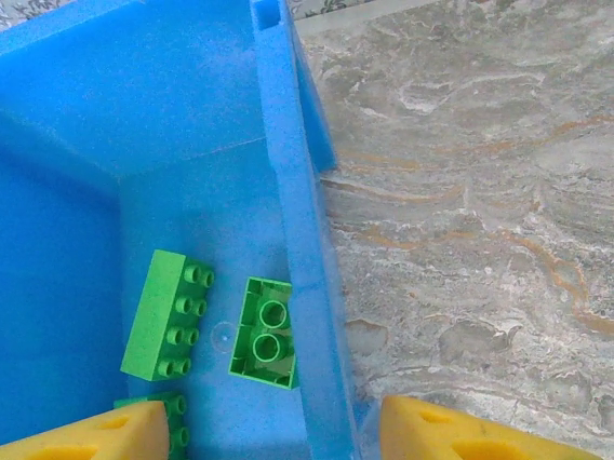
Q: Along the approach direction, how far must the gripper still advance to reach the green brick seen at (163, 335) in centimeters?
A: approx. 10.2 cm
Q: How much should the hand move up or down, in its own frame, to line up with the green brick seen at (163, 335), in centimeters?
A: down: 5.0 cm
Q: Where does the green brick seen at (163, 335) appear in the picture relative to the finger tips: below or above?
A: above
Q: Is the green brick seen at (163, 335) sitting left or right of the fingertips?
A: left
